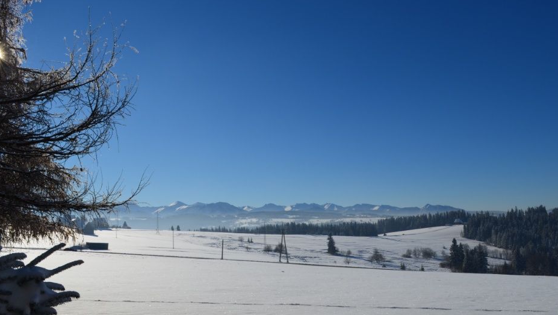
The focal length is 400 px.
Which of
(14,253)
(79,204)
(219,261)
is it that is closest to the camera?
(14,253)

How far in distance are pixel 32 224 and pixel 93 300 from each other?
2.77 m

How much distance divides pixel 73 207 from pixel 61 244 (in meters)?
0.63

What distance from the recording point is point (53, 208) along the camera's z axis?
5.39 m

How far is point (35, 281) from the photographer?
4.71m

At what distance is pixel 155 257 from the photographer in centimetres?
2599

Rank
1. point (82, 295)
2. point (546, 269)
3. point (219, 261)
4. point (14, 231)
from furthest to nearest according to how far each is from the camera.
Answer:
point (546, 269), point (219, 261), point (82, 295), point (14, 231)

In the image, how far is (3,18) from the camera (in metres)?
7.17

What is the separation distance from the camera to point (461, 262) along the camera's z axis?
231 feet

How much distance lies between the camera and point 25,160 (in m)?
6.33

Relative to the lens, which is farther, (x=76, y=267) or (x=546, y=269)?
(x=546, y=269)

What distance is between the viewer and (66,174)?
717 cm

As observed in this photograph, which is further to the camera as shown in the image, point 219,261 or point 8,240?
point 219,261

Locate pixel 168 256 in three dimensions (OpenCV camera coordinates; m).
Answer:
(-7.65, 6.91, 27.60)

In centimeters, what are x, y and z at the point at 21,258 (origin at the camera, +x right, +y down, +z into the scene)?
(-312, 122, 482)

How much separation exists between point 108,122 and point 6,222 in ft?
8.96

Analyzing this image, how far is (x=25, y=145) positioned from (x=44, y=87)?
74 centimetres

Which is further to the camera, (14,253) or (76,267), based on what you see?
(76,267)

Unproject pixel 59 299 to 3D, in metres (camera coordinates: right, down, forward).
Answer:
(-2.72, 1.76, 4.92)

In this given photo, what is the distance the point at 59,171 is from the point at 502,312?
9.26 meters

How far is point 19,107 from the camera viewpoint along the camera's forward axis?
6.06 metres

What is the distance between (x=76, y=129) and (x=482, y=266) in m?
72.8

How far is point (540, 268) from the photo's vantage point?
79.7 metres
